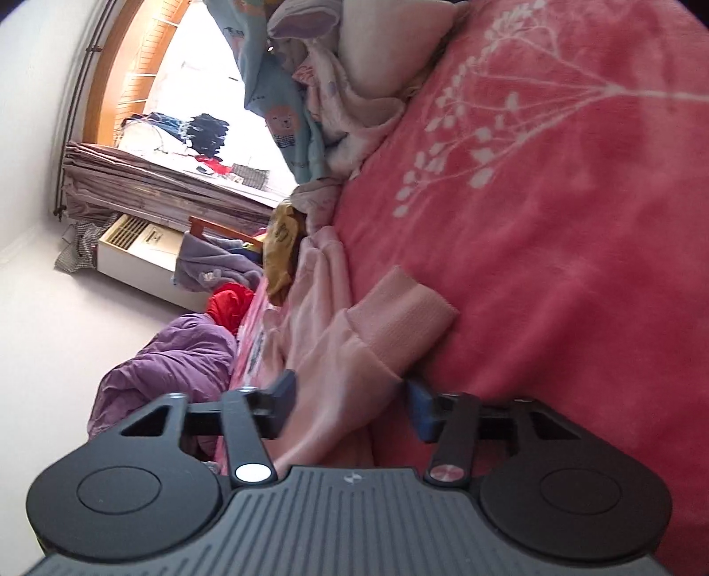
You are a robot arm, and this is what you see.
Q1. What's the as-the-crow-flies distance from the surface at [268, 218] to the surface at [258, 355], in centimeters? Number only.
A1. 176.1

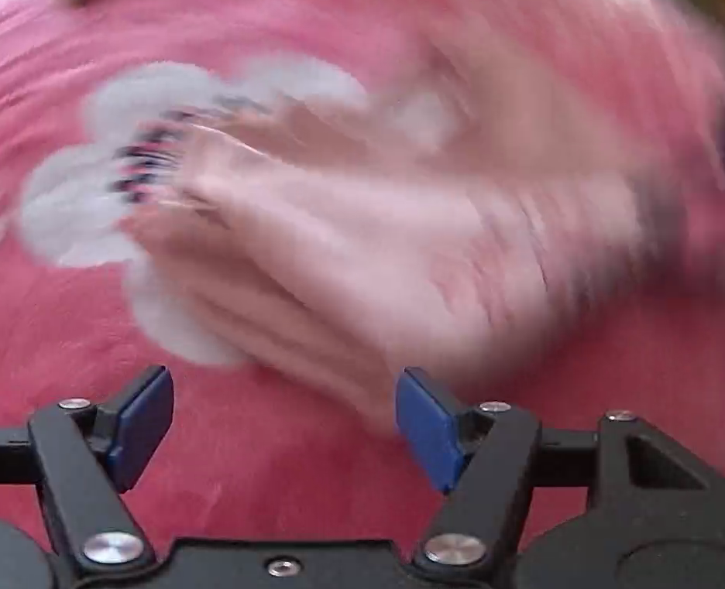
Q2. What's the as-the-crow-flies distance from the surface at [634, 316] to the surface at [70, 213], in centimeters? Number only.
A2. 27.8

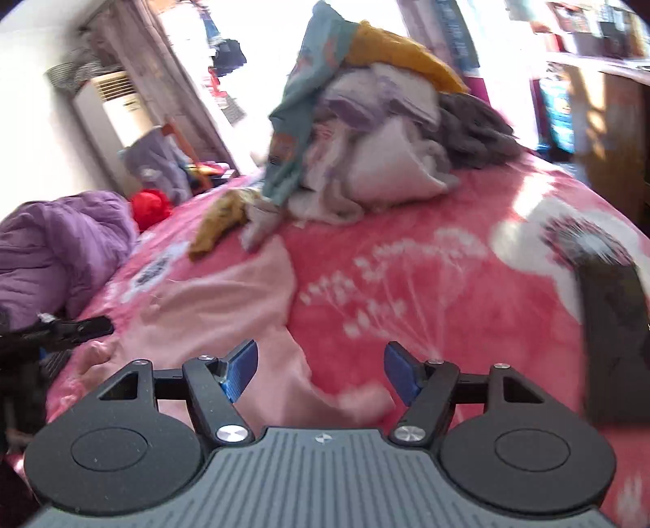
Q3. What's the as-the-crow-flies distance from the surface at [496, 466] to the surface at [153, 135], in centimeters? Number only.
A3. 175.7

